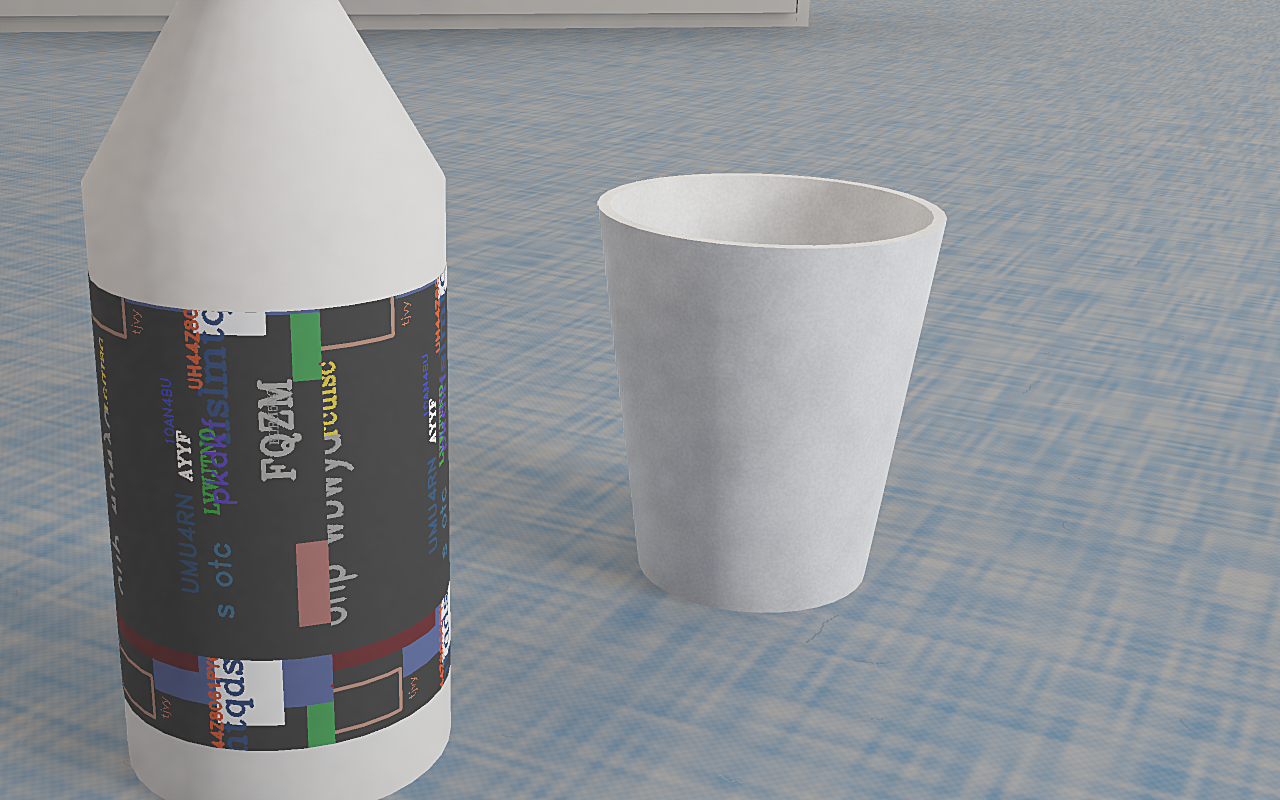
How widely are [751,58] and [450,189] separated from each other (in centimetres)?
62.3

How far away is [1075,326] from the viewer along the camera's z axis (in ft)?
2.101

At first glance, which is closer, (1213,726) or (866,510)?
(1213,726)

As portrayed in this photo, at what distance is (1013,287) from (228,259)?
48.3cm

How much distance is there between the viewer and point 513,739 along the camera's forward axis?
1.099ft

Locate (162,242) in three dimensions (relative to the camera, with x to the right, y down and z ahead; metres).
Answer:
(-0.080, -0.026, 0.271)

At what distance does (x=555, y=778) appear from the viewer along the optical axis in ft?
1.055

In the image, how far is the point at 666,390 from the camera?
377mm

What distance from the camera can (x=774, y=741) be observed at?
337 millimetres

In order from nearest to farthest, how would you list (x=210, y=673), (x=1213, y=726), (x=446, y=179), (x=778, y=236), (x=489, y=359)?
1. (x=210, y=673)
2. (x=1213, y=726)
3. (x=778, y=236)
4. (x=489, y=359)
5. (x=446, y=179)

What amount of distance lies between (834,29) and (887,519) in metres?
1.283

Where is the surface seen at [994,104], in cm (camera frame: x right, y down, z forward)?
(26.1, -21.8, 119.8)

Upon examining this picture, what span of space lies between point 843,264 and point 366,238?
0.120 m

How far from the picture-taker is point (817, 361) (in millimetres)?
365

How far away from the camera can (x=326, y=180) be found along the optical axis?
27.3 cm

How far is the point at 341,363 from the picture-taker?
281 millimetres

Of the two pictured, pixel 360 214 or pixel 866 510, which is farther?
pixel 866 510
